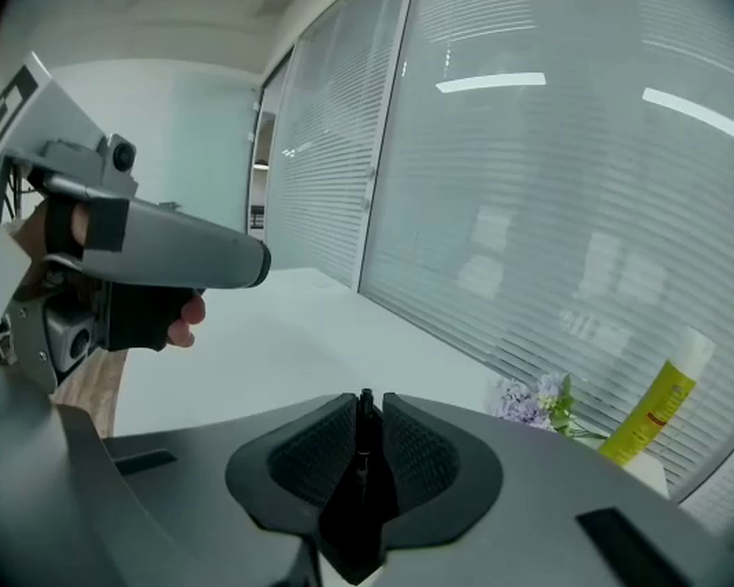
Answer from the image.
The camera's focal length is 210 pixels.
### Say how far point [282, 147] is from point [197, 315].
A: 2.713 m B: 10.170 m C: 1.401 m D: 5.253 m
C

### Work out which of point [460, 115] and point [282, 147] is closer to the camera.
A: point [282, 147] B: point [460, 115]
B

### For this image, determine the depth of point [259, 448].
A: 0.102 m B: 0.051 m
B

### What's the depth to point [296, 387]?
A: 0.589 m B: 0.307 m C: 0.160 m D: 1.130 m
B

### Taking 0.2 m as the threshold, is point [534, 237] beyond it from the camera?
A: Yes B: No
A

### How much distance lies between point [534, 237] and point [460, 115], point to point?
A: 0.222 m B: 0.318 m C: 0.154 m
B

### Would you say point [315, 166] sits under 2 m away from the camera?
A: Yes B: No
A

